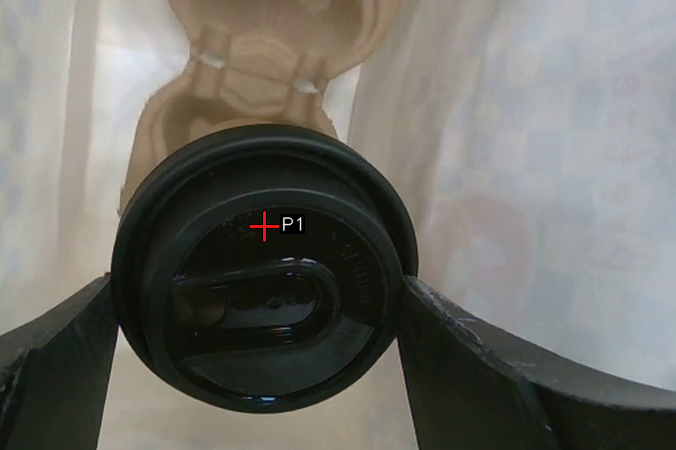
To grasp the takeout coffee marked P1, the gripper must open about 0.077 meters.
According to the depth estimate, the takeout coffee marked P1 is 0.123 meters from the camera.
